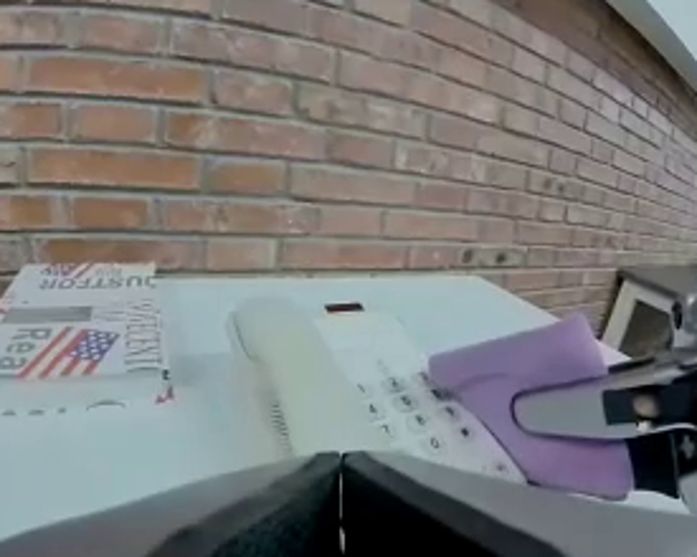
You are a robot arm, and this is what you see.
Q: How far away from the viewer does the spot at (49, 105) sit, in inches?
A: 14.9 inches
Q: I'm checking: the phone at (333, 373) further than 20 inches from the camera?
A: no
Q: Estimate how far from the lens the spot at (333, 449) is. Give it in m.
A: 0.192 metres
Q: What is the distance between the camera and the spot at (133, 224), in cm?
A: 48.1 centimetres
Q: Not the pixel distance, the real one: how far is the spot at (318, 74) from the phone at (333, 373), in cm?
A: 46.3 centimetres
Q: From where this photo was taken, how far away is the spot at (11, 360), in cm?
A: 23.6 centimetres
